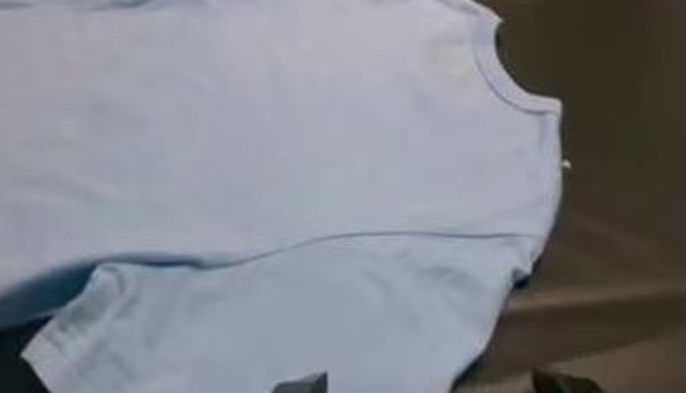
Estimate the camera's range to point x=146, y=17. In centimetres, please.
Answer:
Estimated at 54.1 centimetres.
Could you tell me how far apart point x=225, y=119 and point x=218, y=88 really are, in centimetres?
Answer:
The distance is about 4.3 centimetres.
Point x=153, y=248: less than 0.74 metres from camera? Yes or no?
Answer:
Yes
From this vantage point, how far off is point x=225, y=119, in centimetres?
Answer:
Estimated at 40.4 centimetres.
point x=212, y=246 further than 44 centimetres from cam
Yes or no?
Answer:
No
